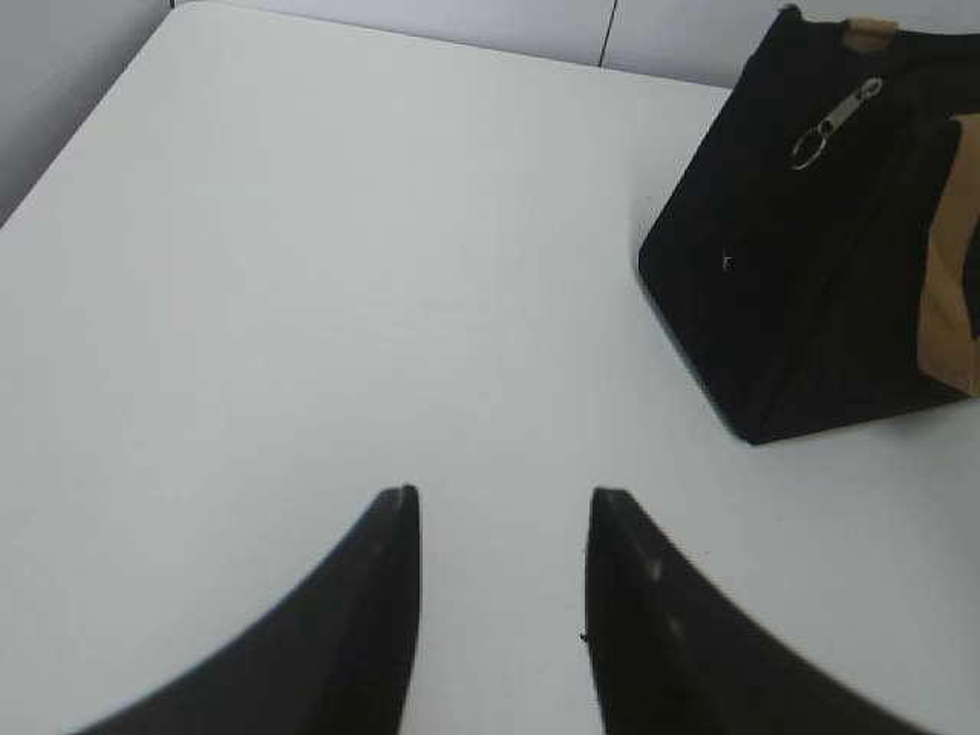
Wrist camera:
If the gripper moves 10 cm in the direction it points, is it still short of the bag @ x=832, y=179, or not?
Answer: Yes.
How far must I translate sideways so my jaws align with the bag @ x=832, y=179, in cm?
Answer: Right 13.8 cm.
